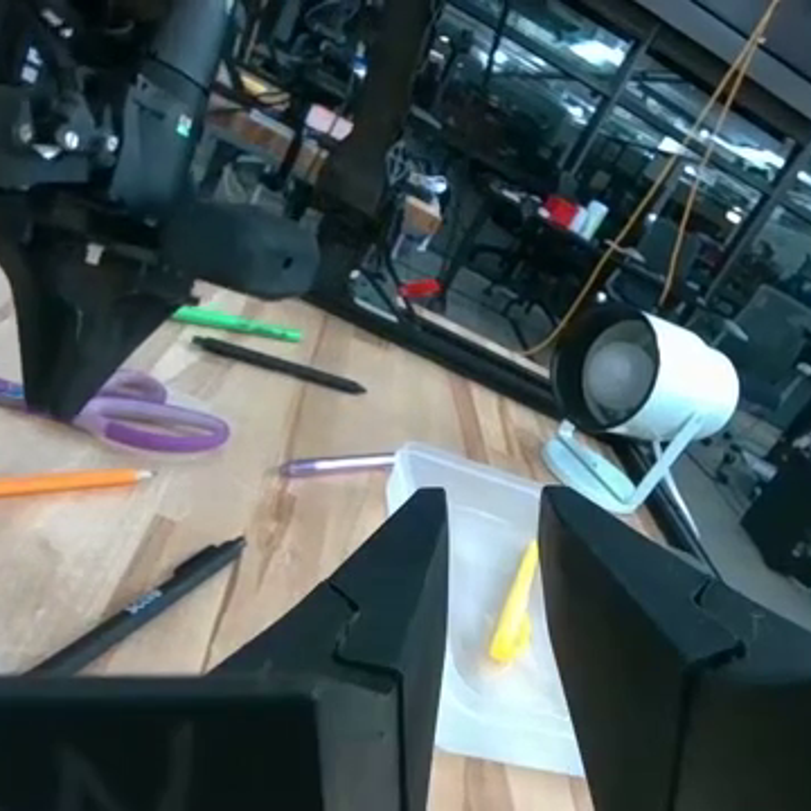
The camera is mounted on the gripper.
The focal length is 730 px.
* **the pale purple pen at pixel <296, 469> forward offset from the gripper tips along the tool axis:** 31.3 centimetres
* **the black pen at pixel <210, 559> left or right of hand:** left
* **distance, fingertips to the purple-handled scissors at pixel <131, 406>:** 35.2 centimetres
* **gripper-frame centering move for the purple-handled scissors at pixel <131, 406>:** left: 18.5 centimetres / down: 8.9 centimetres
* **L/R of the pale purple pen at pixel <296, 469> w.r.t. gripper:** left
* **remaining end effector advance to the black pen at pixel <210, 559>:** 19.4 centimetres
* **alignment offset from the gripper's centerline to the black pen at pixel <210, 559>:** left: 11.8 centimetres / down: 13.0 centimetres
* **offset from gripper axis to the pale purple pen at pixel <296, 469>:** left: 10.1 centimetres / down: 14.1 centimetres
